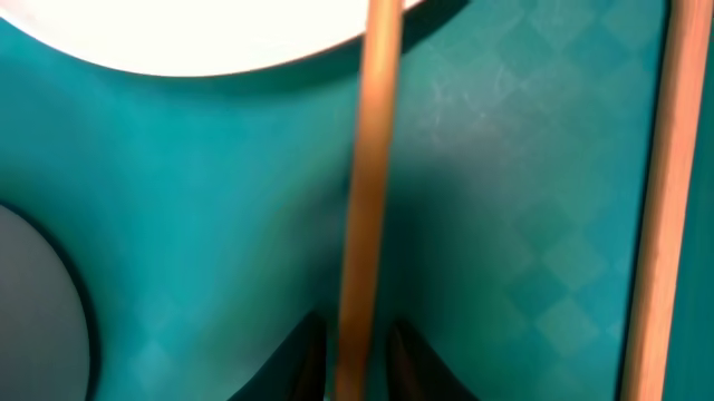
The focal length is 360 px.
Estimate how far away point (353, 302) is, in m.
0.095
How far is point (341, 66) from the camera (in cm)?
10.0
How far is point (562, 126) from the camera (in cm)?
9.2
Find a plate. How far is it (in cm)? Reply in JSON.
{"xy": [170, 38], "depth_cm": 9.4}
